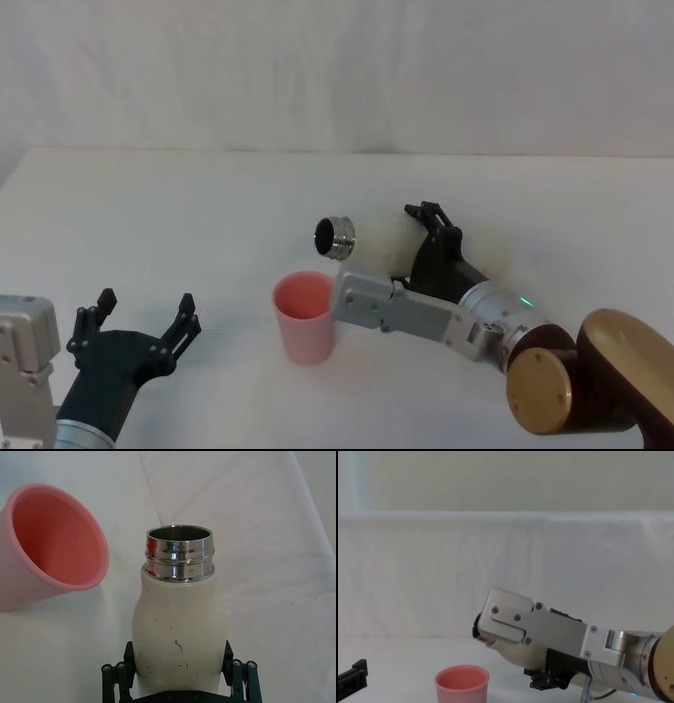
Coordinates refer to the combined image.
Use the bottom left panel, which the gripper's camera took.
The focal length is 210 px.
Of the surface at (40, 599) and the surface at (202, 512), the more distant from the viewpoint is the surface at (202, 512).
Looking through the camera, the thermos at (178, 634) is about 122 mm away.
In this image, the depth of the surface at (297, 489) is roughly 379 mm.
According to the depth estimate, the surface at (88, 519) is 151 mm from the camera.
